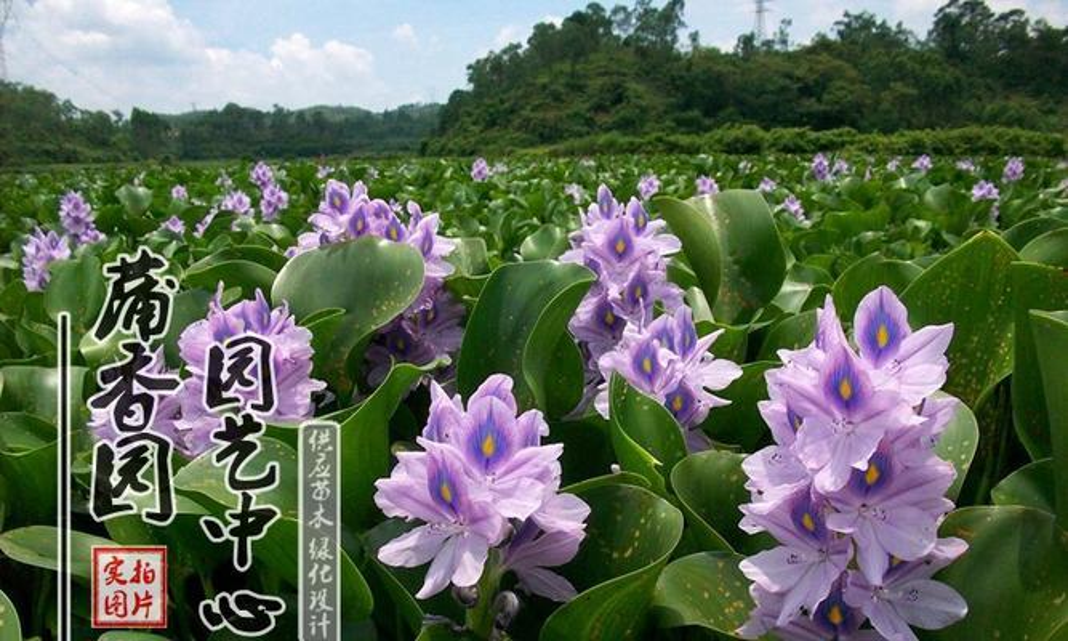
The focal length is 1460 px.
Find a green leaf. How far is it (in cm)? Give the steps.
Location: (969, 311)
Endpoints: (966, 242), (974, 404)
Span in pixels = √((974 - 966)² + (404 - 242)²) = 162 px
True span ≈ 10.9 cm
Distance from the camera = focal length · true span / span in pixels = 1460 · 10.9 / 162 = 98.2 cm
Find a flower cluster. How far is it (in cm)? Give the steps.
Location: (482, 497)
Endpoints: (431, 383), (529, 592)
Span in pixels = √((529 - 431)² + (592 - 383)²) = 231 px
True span ≈ 12.1 cm
Distance from the camera = focal length · true span / span in pixels = 1460 · 12.1 / 231 = 76.5 cm
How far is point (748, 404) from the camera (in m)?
1.016
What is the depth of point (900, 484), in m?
0.737
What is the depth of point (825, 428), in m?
0.727
